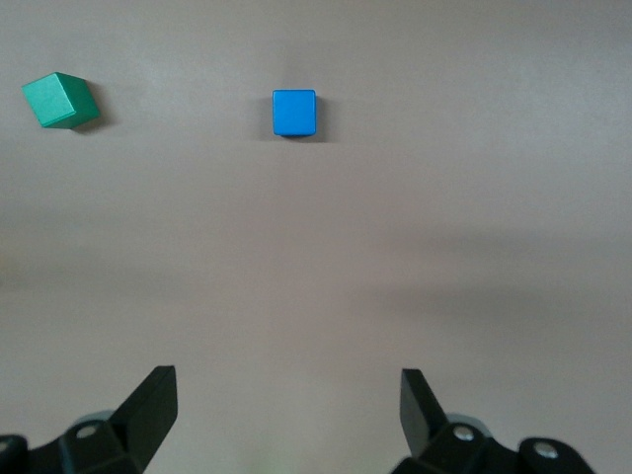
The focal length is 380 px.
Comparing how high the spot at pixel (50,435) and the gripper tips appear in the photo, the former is lower.
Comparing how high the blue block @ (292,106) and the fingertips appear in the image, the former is higher.
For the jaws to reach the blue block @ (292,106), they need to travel 1.6 cm to the left, 17.8 cm up and 29.5 cm forward.
